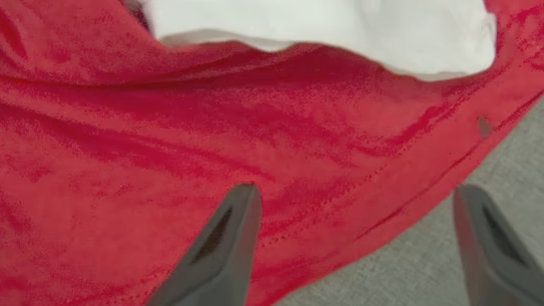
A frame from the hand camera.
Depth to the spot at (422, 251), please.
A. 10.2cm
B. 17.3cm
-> B. 17.3cm
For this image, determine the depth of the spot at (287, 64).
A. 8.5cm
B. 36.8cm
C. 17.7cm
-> C. 17.7cm
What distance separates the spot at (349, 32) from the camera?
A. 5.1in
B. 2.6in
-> A. 5.1in
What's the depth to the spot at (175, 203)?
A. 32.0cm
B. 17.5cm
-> B. 17.5cm
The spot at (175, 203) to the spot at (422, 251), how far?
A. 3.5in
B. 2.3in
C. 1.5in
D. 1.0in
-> A. 3.5in
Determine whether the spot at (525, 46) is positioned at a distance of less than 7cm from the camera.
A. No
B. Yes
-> A. No
